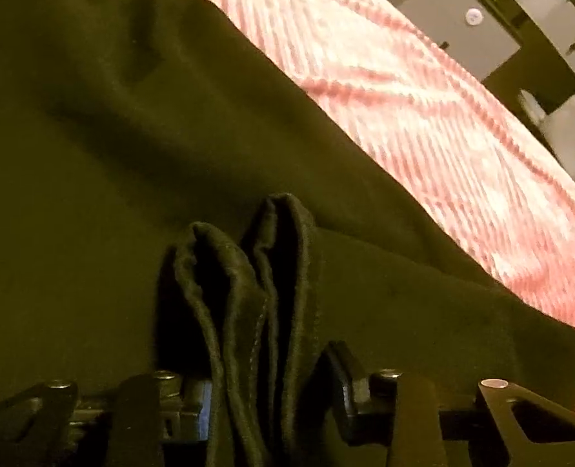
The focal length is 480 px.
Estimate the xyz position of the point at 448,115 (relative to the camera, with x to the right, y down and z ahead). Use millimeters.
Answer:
(140, -102, 396)

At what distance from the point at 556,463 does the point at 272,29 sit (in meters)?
0.278

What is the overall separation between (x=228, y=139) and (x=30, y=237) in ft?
0.255

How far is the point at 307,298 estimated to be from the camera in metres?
0.143

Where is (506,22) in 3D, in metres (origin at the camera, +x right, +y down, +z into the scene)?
(0.685, -0.655, 1.296)

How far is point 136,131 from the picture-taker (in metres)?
0.142

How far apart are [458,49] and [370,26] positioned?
114.7 cm

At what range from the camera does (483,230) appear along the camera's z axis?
1.037 ft

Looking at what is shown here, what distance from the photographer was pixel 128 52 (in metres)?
0.154

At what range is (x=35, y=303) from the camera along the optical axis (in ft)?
0.346

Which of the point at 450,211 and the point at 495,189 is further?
the point at 495,189

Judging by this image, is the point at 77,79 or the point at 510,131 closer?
the point at 77,79

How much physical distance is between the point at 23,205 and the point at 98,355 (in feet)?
0.143

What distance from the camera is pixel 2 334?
0.316ft

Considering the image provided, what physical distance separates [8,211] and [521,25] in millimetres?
1618

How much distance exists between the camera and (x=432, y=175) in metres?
0.313

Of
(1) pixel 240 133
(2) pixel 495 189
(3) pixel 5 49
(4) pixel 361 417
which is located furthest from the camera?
(2) pixel 495 189

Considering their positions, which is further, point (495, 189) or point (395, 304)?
point (495, 189)

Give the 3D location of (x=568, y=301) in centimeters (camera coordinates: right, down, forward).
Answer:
(24.5, 5.9, 37.0)

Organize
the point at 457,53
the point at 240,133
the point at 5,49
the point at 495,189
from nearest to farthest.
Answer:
the point at 5,49, the point at 240,133, the point at 495,189, the point at 457,53

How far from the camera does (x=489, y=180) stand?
38.1cm

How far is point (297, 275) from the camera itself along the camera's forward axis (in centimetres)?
14.5
